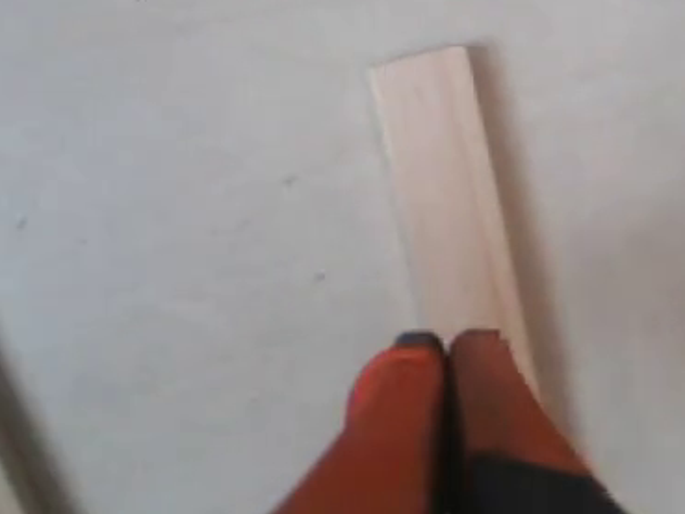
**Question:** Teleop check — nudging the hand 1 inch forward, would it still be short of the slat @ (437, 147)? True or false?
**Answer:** True.

